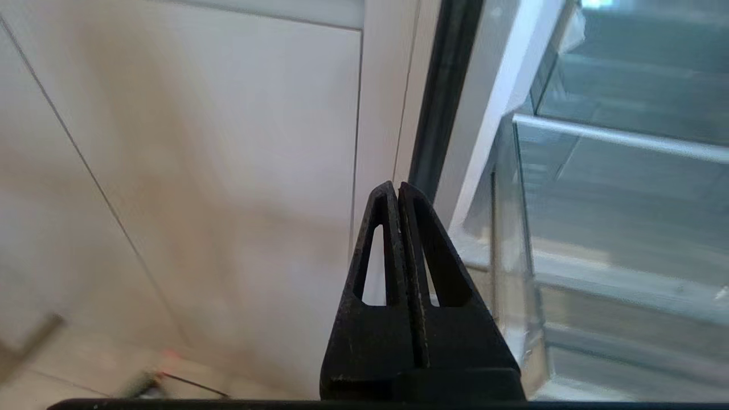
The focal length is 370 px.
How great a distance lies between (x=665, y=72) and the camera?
1.171 feet

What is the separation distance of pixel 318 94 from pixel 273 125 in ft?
0.273

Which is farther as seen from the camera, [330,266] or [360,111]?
[330,266]

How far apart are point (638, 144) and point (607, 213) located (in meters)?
0.106

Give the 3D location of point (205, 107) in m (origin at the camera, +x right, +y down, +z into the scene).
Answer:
(-0.213, -0.133, 0.486)

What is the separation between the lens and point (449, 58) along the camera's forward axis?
0.382 metres

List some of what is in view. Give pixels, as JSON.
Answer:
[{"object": "glass shelves", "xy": [620, 137]}]

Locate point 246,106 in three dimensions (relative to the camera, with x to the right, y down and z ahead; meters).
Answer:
(-0.153, -0.130, 0.470)

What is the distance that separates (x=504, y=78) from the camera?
375 mm

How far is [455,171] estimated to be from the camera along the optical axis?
1.485ft

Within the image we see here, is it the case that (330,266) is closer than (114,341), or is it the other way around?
(330,266)

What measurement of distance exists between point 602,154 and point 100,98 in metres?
0.670

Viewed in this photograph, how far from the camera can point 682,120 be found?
0.385 meters

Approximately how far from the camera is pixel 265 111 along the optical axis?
470 mm

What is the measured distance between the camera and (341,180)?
1.717ft

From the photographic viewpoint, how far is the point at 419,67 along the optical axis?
1.294ft

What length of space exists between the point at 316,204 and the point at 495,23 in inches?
13.58

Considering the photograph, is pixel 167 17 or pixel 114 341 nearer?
pixel 167 17
